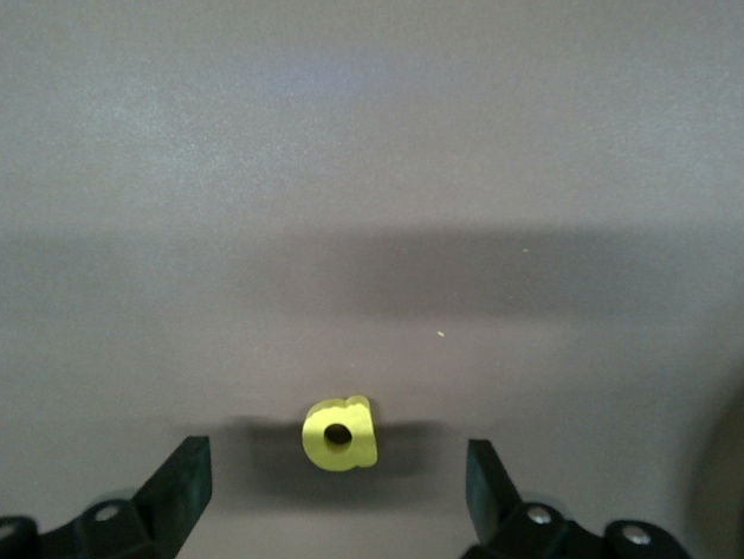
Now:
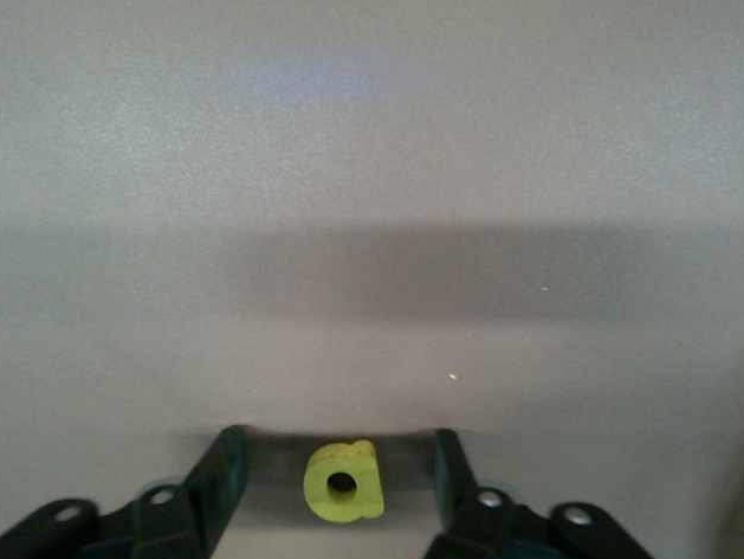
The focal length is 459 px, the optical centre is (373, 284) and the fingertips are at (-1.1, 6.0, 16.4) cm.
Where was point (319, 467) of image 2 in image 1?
[317, 418]
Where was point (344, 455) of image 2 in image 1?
[341, 408]
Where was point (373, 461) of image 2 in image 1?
[367, 412]
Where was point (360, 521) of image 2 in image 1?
[355, 471]
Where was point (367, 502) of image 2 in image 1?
[361, 452]
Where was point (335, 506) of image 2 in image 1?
[331, 455]
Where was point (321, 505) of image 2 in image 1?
[318, 454]
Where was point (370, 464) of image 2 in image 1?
[365, 416]
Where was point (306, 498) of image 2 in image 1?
[305, 447]
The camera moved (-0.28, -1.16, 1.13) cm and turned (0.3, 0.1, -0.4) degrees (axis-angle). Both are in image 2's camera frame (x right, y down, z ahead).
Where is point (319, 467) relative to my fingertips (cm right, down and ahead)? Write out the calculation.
Match in image 1: (317, 418)
Lens distortion: small
With the camera's turn undone = (317, 418) rotated by (-0.3, -0.1, 0.4) degrees = (315, 420)
Shift in y = 420 - 467 = -47 px
Pixels from centre = 420 - 284 = 136 px
Depth = (focal length × move down - pixels from centre × move ahead) / shift = (459 × (-1.16) - 136 × 1.13) / (-47) = (-532.44 - 153.68) / (-47) = -686.12 / (-47) = 14.6 cm
Right of the camera = (x - centre x) × depth / focal length = (319 - 373) × 14.6 / 459 = -1.7 cm
Down from the camera = (y - centre y) × depth / focal length = (467 - 284) × 14.6 / 459 = 5.8 cm
From the fingertips = (right, down, depth) - fingertips = (-1.7, 5.8, 14.6) - (-1.1, 6.0, 16.4) = (-0.6, -0.2, -1.8) cm
If I closed now, would that point be between the fingertips? yes
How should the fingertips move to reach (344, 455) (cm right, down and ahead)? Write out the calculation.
Match in image 1: (341, 408)
Lens distortion: small
With the camera's turn undone = (341, 408) rotated by (-0.3, -0.1, 0.4) degrees = (339, 410)
Shift in y = 410 - 455 = -45 px
Pixels from centre = 410 - 284 = 126 px
Depth = (focal length × move down - pixels from centre × move ahead) / shift = (459 × (-1.16) - 126 × 1.13) / (-45) = (-532.44 - 142.38) / (-45) = -674.82 / (-45) = 15.0 cm
Right of the camera = (x - centre x) × depth / focal length = (344 - 373) × 15.0 / 459 = -0.9 cm
Down from the camera = (y - centre y) × depth / focal length = (455 - 284) × 15.0 / 459 = 5.6 cm
From the fingertips = (right, down, depth) - fingertips = (-0.9, 5.6, 15.0) - (-1.1, 6.0, 16.4) = (0.2, -0.4, -1.4) cm
If I closed now, would that point be between the fingertips? yes
